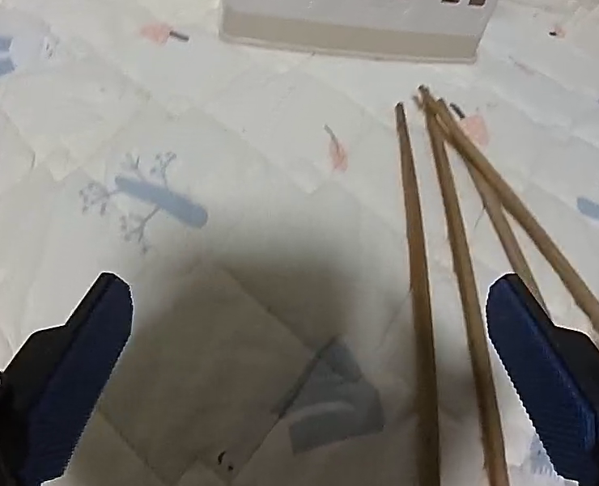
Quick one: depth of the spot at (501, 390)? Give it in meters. 0.182 m
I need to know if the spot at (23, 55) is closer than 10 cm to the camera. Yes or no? no
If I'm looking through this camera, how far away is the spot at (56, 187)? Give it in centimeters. 20.0 cm
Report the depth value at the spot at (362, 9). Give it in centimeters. 27.3 cm
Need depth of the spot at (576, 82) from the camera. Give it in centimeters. 33.7 cm
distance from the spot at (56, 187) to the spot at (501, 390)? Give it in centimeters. 20.4 cm
